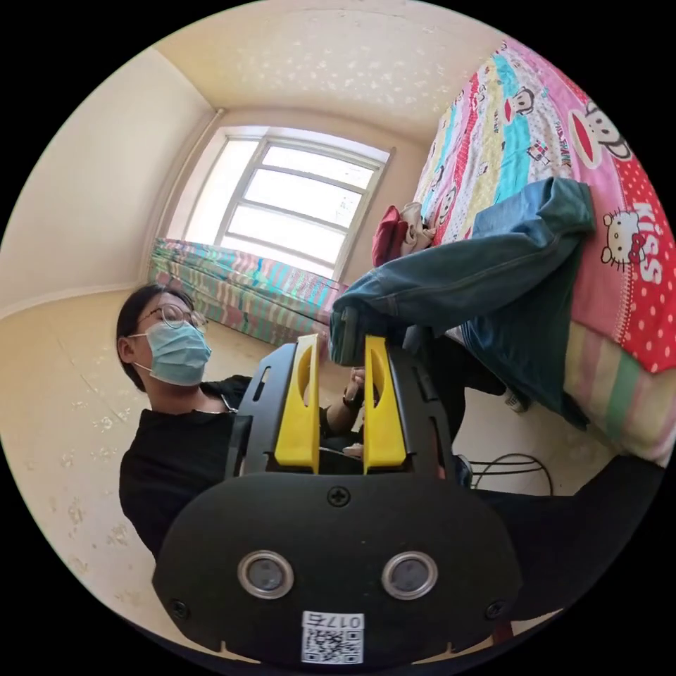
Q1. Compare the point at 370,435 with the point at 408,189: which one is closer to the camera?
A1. point at 370,435

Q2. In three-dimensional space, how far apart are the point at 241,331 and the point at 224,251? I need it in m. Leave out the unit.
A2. 0.69

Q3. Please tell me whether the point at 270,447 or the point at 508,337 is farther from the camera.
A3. point at 508,337

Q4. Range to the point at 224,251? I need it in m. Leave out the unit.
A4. 1.36

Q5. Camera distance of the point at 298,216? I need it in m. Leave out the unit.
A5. 1.47

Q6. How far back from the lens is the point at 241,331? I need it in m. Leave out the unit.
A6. 1.56

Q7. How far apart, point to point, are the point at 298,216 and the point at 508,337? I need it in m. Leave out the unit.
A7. 1.77

